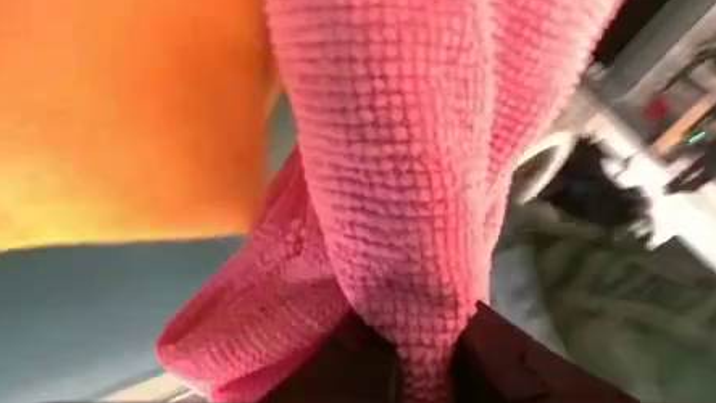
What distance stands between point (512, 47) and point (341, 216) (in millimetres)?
40

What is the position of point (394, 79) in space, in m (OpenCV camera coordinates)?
(0.005, -0.017, 0.076)

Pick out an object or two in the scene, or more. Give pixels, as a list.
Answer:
- orange-yellow towel (83, 91)

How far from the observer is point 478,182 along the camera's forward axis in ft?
0.27

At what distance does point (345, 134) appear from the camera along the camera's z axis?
0.08 m

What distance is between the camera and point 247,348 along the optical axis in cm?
10.1

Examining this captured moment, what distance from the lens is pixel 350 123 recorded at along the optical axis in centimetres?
7.8

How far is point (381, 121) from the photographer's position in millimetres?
77

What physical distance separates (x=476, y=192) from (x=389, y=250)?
0.02 metres

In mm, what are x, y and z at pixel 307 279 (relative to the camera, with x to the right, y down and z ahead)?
(-9, 14, 96)

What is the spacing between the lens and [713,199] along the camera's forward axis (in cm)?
208.9

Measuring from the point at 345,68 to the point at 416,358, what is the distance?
4.4 centimetres

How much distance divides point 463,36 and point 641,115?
2344 millimetres

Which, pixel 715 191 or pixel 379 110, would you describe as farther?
pixel 715 191

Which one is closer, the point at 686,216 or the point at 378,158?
the point at 378,158

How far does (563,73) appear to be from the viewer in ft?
0.30

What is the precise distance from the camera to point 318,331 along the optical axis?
9.6 cm
